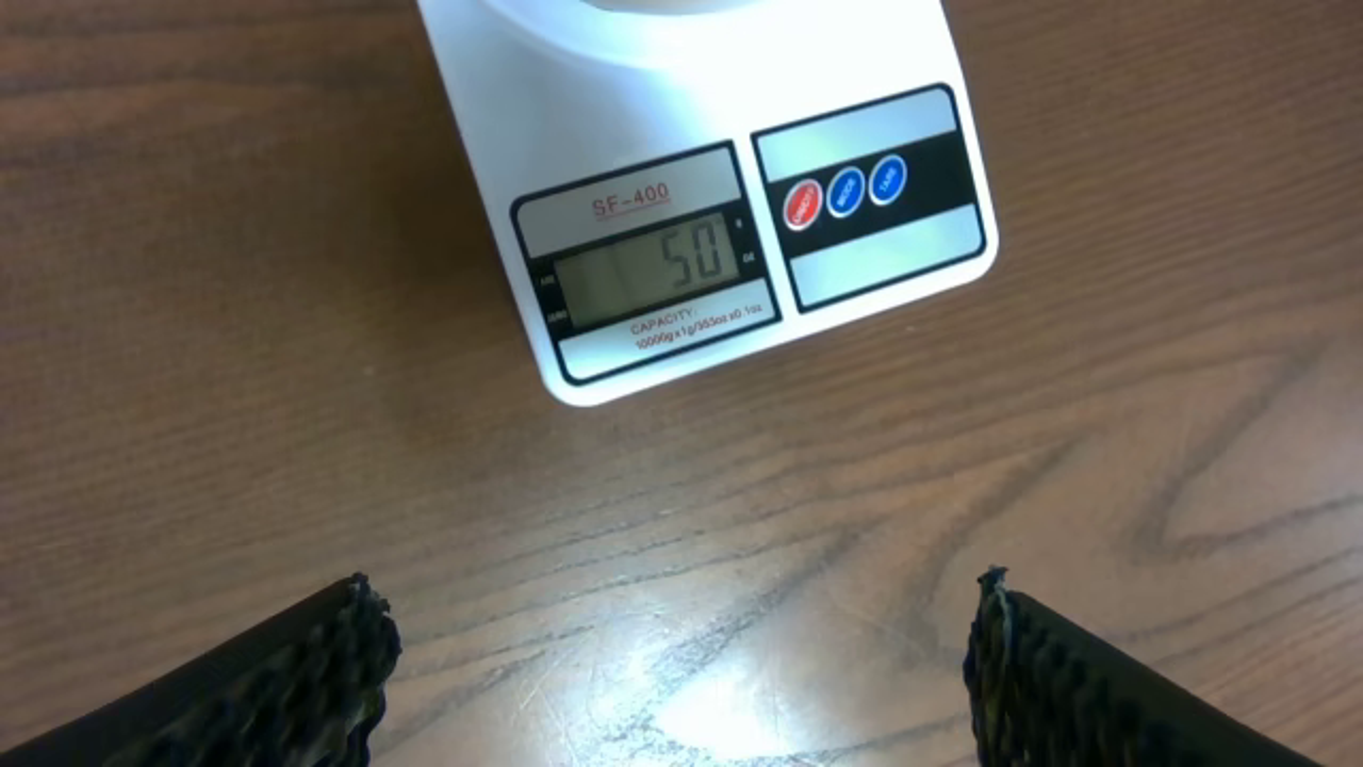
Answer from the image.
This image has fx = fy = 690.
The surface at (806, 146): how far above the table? Its height is 2.0 cm.
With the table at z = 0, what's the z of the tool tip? The drop is 12.2 cm.
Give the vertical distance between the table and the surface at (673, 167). It's 2.0 cm up.
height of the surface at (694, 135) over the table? Its height is 2.1 cm.
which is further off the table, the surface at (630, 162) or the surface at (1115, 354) It's the surface at (630, 162).
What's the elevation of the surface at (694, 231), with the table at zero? It's 1.8 cm up.
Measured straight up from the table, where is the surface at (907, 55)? Its height is 2.2 cm.
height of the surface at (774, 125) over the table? Its height is 2.1 cm.
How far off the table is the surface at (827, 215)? It's 1.8 cm up.
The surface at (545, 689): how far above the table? It's 0.0 cm up.
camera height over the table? It's 21.6 cm up.
